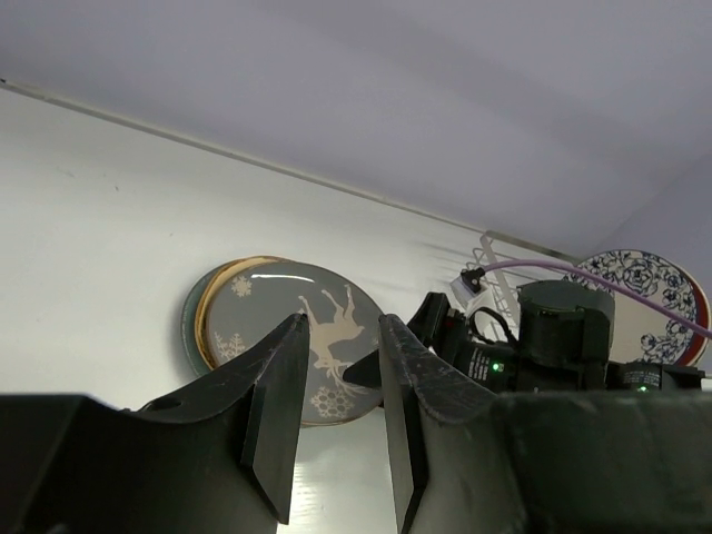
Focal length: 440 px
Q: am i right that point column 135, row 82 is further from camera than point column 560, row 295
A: yes
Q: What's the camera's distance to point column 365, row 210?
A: 76.4 centimeters
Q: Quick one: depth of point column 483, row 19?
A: 62.0 centimeters
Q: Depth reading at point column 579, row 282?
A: 70.3 centimeters
